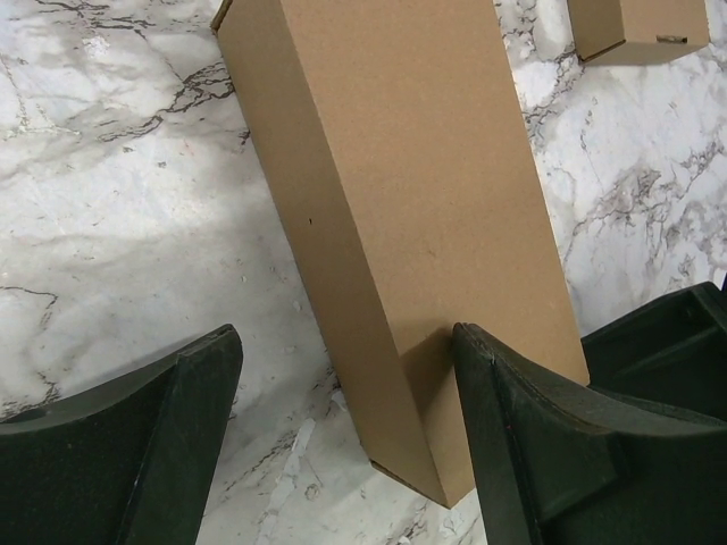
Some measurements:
> Guess how far point (83,361) is from the lens.
That's 0.136 meters.
> I'm wondering how far point (437,399) is from point (574,503).
It comes to 0.082 meters.
> Judging from the image, how far is point (452,332) from point (537,487)?
roughly 0.074 meters
> From the camera's point of view, which is nearer: point (537,487) or point (5,362)?
Looks like point (537,487).
> Depth reading at point (452,332)?
0.150 meters.
> Work out how far point (5,362) is from point (83,361).
0.019 meters or so.
